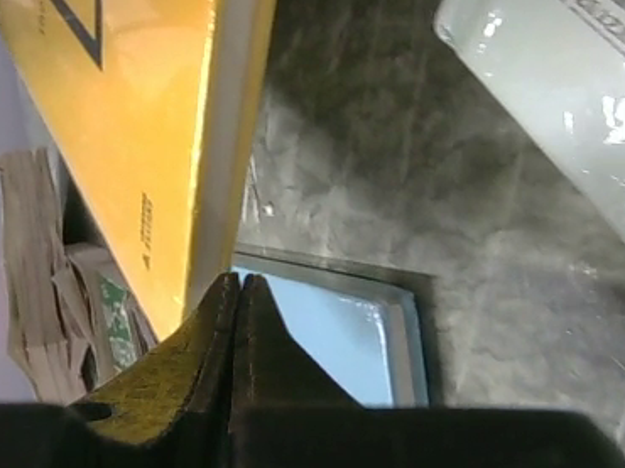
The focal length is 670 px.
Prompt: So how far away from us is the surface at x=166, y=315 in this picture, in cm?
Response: 15.5 cm.

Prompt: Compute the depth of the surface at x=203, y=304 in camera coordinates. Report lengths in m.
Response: 0.121 m.

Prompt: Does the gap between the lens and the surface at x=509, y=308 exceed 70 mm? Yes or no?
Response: Yes.

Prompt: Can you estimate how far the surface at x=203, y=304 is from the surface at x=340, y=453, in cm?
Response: 9.1 cm.

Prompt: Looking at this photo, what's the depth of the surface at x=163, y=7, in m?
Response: 0.120 m.

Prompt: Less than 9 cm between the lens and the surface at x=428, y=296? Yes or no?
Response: No.

